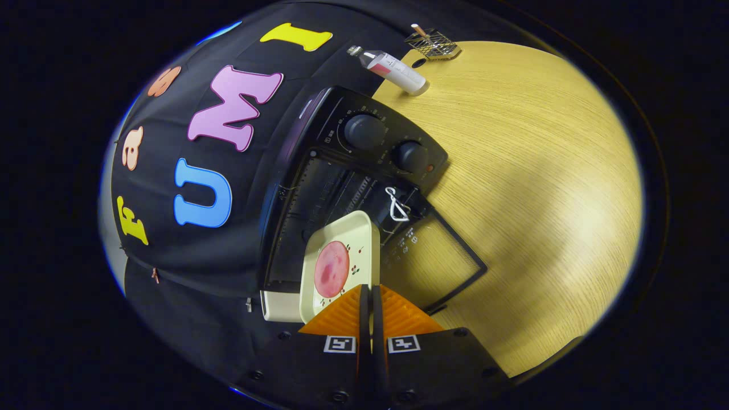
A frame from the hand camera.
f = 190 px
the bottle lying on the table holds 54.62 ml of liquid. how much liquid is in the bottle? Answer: the bottle holds 54.62 ml of liquid.
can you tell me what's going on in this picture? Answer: a gripper with orange fingers is at a cream tray holding a round pink item, by an open black toaster oven on a wooden table, with colorful letters on a black cloth behind.
Along the viewing direction, how far away is the spot at <300, 136> in cm? Reply in plain English. Answer: It's about 13.9 cm away.
Let me know the depth of the cream tray at <342, 259>. Report lengths in cm. Reply in plain English. Answer: The camera is 20.5 cm from the cream tray at <342, 259>.
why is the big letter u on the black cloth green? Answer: it's actually blue, not green
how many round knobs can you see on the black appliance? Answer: there are two round knobs on it.
